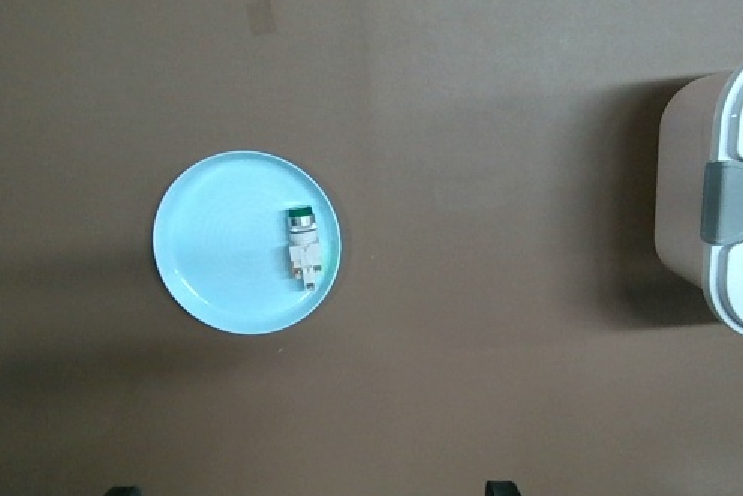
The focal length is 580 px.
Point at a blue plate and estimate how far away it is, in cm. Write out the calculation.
Position in the image: (220, 237)
Edges: (153, 242), (340, 242)
Size in pixels = 340 - 153 = 187 px
Real size: about 18.6 cm
Distance = focal length * real size / size in pixels = 580 * 18.6 / 187 = 57.7 cm
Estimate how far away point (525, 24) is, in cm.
54.8
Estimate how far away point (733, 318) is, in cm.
47.0
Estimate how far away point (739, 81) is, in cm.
42.8
